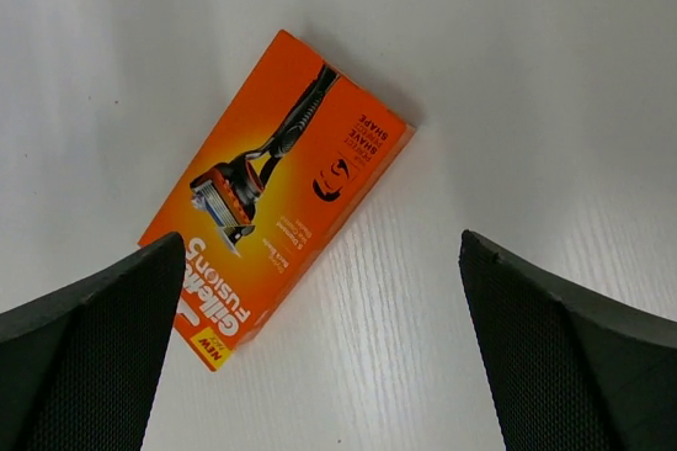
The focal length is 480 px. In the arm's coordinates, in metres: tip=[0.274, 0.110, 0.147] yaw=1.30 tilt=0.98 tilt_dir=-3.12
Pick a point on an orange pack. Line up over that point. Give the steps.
Orange pack: pixel (298, 147)
Spot straight below the gripper: (418, 222)
Gap right in the image ≈ -0.064 m
Gap up in the image ≈ 0.044 m
Image right, in the arm's axes = (cos(yaw), sin(yaw)) = (cos(1.30), sin(1.30)) = (0.267, 0.964)
Image up, in the arm's axes = (-sin(yaw), cos(yaw)) = (-0.964, 0.267)
Move = gap right · image right + gap up · image up = -0.064 · (0.267, 0.964) + 0.044 · (-0.964, 0.267) = (-0.060, -0.050) m
Target = tip + move = (0.274, 0.110) + (-0.060, -0.050) = (0.214, 0.060) m
Distance to move = √((-0.060)² + (-0.050)²) = 0.078 m
Lined up before the move (within 0.02 m)? 0.078 ≥ 0.02, so no
